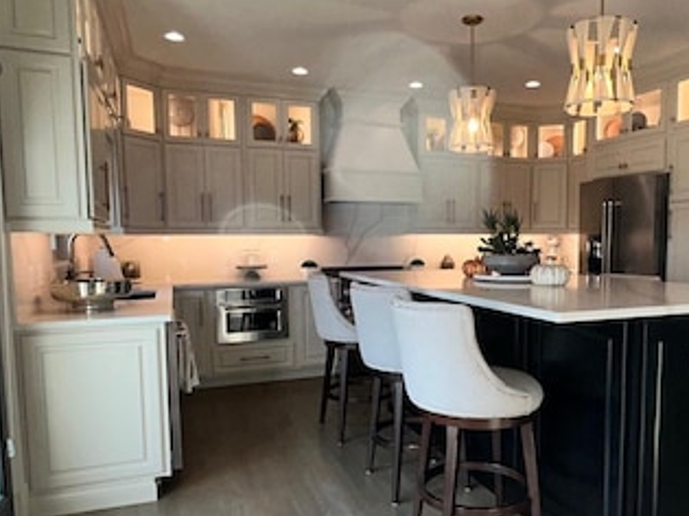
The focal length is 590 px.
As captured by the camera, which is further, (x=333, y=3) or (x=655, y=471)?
(x=333, y=3)

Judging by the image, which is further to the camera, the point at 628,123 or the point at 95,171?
the point at 628,123

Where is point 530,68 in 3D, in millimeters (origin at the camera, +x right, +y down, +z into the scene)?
(1647, -1631, 5017)

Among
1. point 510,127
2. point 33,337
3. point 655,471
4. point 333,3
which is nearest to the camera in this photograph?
point 655,471

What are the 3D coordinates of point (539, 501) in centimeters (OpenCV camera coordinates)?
(76, 94, 212)

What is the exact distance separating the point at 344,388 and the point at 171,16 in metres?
2.69

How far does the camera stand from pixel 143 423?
2903mm

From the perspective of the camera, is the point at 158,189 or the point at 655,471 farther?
the point at 158,189

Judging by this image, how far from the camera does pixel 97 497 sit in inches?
114

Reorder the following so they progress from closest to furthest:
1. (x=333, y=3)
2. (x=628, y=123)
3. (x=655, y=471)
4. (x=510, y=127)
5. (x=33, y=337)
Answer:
1. (x=655, y=471)
2. (x=33, y=337)
3. (x=333, y=3)
4. (x=628, y=123)
5. (x=510, y=127)

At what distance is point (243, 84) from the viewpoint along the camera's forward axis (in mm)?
5571

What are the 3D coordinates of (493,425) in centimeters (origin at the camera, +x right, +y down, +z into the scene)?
(56, 62, 206)

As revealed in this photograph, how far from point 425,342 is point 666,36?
138 inches

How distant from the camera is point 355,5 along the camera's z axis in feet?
12.5

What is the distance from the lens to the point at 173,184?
5.41m

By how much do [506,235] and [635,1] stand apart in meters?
1.77

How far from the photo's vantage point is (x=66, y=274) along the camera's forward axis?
13.6 feet

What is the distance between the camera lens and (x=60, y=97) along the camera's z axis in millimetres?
2889

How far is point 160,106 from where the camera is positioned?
541cm

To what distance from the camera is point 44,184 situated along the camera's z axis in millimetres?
2892

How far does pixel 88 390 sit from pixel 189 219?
9.10 feet

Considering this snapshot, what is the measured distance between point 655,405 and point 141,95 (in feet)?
15.7

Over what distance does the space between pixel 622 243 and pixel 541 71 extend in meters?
1.72
